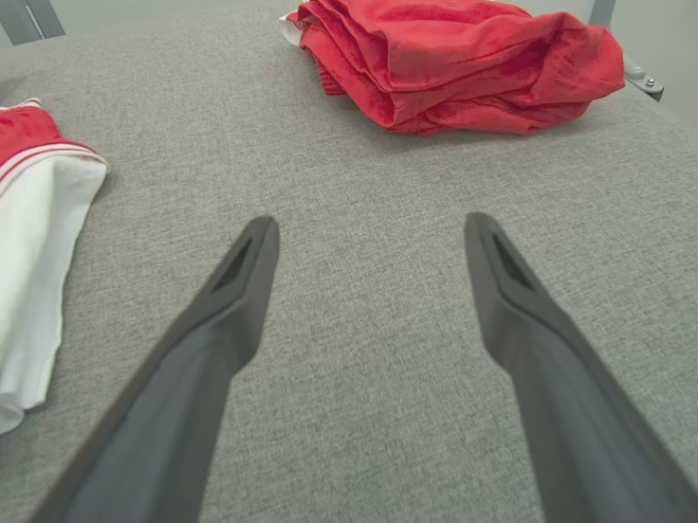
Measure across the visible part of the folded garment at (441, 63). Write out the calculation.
Physical size ≈ 16.6 cm
Edges: (310, 57), (624, 73)
Size in the image = √((624 − 310)² + (73 − 57)²) = 314 px
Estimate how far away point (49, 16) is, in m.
0.668
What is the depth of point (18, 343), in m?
0.164
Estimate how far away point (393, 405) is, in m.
0.162
